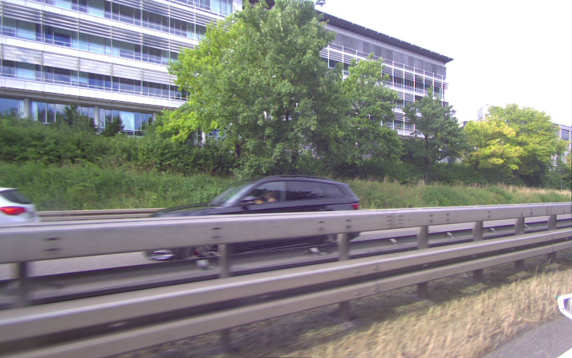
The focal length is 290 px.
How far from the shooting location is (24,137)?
54.4 feet

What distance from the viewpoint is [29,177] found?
1292cm

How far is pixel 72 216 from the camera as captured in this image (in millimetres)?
7139

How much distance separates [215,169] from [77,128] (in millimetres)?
9098

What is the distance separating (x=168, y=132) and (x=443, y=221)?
22593mm

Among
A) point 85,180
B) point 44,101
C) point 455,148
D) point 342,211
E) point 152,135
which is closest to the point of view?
point 342,211

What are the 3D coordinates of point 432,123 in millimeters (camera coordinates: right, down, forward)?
(15137, -5851, 30716)

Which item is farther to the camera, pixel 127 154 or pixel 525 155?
pixel 525 155

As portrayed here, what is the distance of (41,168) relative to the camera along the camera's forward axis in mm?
12780

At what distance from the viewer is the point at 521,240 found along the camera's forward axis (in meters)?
4.33

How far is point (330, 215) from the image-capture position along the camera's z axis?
9.24 feet

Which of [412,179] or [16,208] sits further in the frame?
[412,179]

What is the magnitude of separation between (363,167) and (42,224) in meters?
28.4

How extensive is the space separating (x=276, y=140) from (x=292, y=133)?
1335 mm

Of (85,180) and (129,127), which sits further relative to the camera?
(129,127)

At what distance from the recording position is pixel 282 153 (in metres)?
15.4

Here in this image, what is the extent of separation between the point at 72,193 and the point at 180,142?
16.4 m

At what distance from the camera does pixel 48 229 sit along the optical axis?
22.5 feet

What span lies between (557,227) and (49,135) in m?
22.7

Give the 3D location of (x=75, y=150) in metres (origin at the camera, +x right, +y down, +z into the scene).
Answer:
(-12.63, -1.75, 17.40)

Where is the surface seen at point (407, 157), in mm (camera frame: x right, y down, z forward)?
(15015, -2897, 36839)

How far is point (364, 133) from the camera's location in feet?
91.0

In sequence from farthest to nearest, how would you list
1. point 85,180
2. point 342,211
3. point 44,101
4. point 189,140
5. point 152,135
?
point 44,101, point 189,140, point 152,135, point 85,180, point 342,211
